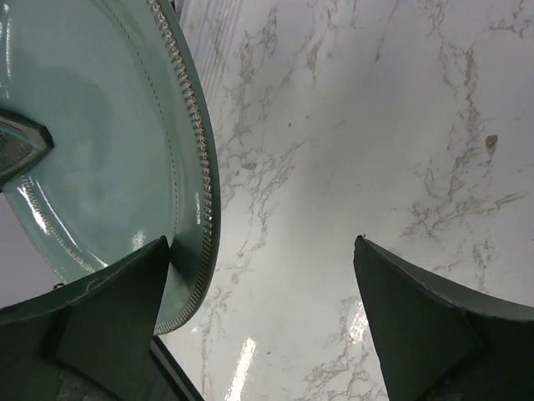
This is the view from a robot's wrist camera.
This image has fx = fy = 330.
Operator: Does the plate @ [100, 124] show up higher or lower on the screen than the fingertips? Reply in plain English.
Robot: In the picture, the plate @ [100, 124] appears higher than the fingertips.
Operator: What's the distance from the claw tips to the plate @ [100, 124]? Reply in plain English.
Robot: The gap is 4.0 inches.
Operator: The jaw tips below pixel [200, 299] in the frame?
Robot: No.
